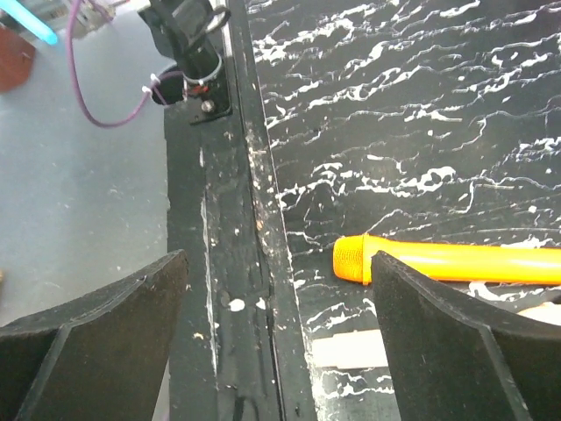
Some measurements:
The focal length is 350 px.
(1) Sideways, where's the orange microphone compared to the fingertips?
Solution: right: 0.152 m
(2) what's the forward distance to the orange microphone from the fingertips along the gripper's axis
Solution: 0.089 m
